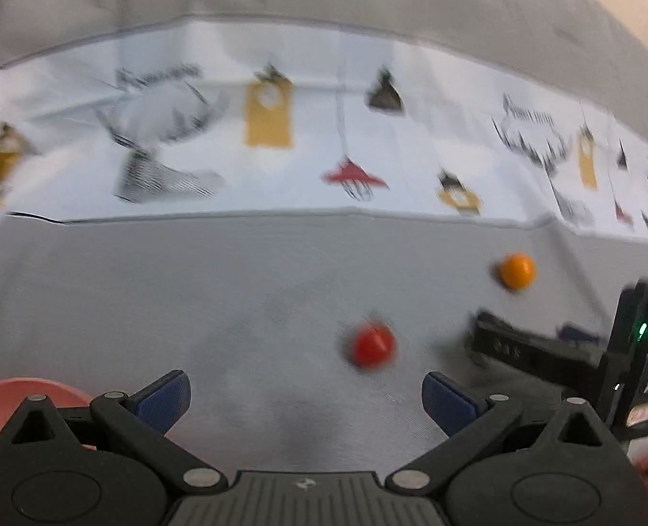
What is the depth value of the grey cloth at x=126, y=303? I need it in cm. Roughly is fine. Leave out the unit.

25

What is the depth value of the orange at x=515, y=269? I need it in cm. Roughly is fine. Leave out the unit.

33

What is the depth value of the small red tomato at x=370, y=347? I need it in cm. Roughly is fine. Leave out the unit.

25

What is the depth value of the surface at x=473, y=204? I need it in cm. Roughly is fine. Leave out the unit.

43

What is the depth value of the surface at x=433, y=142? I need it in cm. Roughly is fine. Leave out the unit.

49

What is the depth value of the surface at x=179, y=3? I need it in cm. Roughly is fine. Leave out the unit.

33

